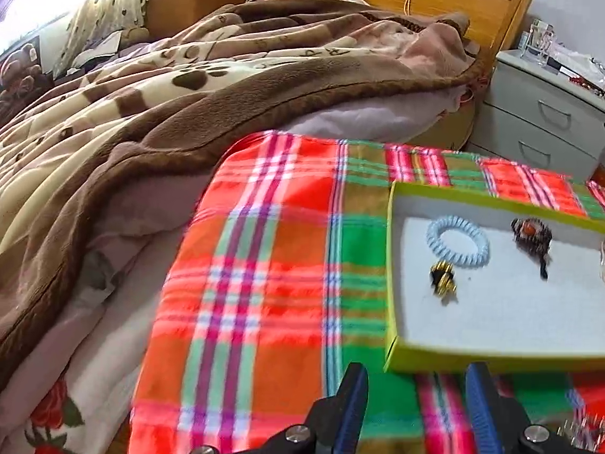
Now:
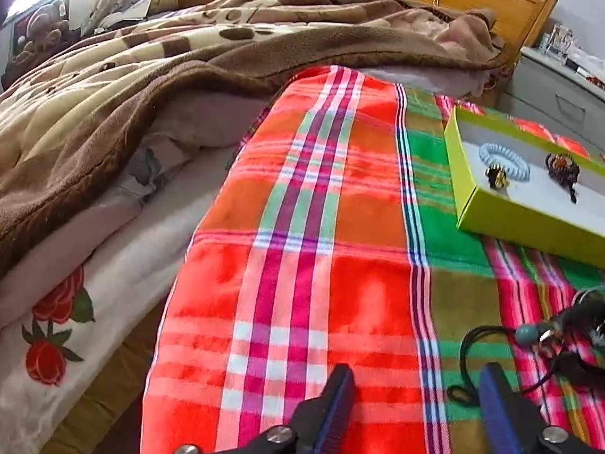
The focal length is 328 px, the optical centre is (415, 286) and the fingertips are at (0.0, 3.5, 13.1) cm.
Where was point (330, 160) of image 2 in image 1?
[248, 292]
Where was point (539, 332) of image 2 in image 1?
out of view
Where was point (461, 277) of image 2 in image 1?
[382, 443]
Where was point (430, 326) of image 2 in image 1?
out of view
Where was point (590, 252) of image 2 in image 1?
[552, 364]
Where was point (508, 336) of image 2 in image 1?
out of view
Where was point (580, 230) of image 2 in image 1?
[534, 358]
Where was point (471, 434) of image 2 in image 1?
out of view
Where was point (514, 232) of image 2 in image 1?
[452, 367]
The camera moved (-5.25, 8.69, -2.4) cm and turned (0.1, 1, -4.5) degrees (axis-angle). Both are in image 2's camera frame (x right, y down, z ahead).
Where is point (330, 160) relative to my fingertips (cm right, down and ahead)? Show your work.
In image 1: (248, 292)
Lens distortion: too large to triangulate
Depth ≈ 22.0 cm
Right of the camera ≈ -6.1 cm
Down from the camera ≈ -9.2 cm
From the fingertips = (right, down, depth) - fingertips = (-6.1, -9.2, 22.0) - (0.0, 3.5, 13.1) = (-6.1, -12.7, 8.9) cm
Is that point where the fingertips would close? no
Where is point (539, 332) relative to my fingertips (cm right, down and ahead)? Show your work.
In image 1: out of view, so can't triangulate
Depth ≈ 16.6 cm
Right of the camera ≈ 6.7 cm
Down from the camera ≈ 2.5 cm
From the fingertips = (right, down, depth) - fingertips = (6.7, 2.5, 16.6) - (0.0, 3.5, 13.1) = (6.7, -1.0, 3.5) cm
Is that point where the fingertips would close? no
